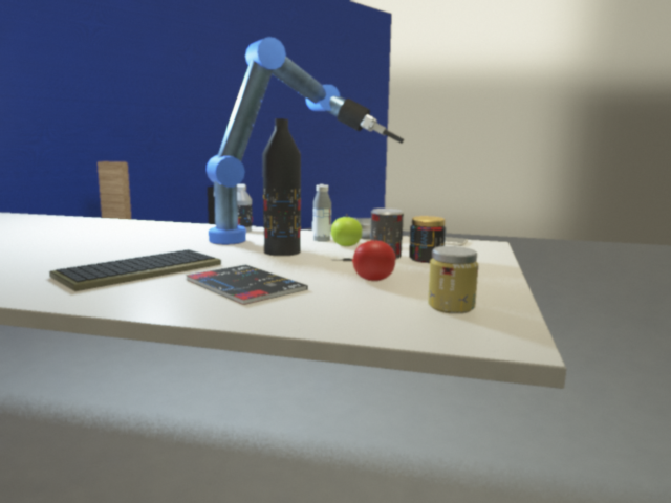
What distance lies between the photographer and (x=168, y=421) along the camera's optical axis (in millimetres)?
1889

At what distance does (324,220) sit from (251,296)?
0.531 meters

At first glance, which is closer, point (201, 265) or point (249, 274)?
point (249, 274)

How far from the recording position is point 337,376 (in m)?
2.266

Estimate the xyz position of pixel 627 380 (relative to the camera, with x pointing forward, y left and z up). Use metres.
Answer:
(2.273, -1.268, -0.562)

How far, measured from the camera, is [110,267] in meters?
1.021

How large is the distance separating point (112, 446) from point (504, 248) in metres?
1.398

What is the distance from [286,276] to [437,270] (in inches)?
13.27

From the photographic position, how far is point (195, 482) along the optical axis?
61.50 inches

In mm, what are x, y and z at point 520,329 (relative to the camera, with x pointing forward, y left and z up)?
(772, -273, -115)

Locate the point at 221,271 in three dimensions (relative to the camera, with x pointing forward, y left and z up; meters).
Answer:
(1.030, 0.224, -0.040)

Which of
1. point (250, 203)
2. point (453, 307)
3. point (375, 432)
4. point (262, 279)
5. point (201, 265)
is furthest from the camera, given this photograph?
point (375, 432)

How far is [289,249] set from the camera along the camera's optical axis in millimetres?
1216

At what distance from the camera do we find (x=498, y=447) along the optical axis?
69.41 inches

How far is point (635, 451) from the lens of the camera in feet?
5.769

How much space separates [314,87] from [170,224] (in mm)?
602

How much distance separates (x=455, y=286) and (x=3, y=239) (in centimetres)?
117.5

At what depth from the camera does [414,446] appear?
1.761m

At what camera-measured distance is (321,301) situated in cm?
88.9

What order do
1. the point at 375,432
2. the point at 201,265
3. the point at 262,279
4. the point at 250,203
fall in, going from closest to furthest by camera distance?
the point at 262,279, the point at 201,265, the point at 250,203, the point at 375,432

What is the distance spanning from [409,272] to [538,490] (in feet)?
3.044

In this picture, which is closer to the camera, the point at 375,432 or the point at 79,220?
the point at 79,220

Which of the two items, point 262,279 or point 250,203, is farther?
point 250,203
